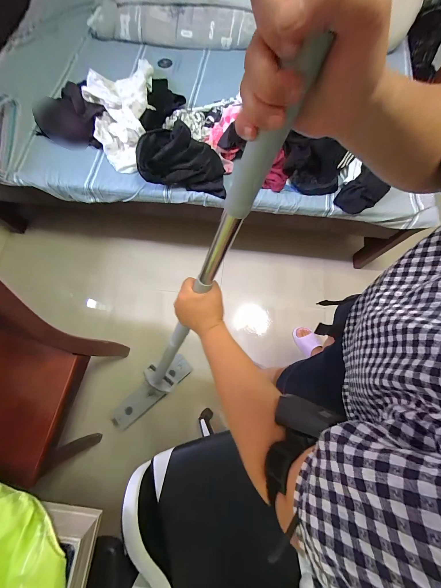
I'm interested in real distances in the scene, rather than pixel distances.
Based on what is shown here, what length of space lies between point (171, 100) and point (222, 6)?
0.446m

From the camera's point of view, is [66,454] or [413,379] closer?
[413,379]

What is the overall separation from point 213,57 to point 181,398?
1687 mm

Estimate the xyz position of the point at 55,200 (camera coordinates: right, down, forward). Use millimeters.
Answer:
(-756, -430, 1019)

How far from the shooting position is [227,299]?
1247mm

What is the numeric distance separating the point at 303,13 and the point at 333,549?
0.289 meters

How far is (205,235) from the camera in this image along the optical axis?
3.840 ft

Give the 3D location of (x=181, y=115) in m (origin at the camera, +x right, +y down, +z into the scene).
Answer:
(-0.156, -0.722, 0.897)

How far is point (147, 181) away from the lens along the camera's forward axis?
854 millimetres

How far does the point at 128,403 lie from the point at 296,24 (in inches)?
50.05

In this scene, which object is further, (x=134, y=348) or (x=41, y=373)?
(x=134, y=348)

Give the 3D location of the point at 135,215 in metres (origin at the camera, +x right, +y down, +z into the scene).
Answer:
(-0.416, -0.384, 1.087)

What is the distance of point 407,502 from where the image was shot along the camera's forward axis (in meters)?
0.099

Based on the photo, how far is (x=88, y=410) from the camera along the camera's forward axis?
1121 millimetres

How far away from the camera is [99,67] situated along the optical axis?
1.210 m

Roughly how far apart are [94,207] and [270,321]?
1.053 meters

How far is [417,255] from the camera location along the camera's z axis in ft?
0.782

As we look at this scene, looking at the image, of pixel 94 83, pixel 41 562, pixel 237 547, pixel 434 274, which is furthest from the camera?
pixel 94 83

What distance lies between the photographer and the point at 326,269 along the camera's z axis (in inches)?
50.15

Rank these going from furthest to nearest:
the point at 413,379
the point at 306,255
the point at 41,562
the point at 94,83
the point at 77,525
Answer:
the point at 306,255 → the point at 94,83 → the point at 77,525 → the point at 41,562 → the point at 413,379

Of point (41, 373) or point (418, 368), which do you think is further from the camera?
point (41, 373)

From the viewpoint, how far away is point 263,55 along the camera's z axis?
141 mm

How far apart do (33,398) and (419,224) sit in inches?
65.83
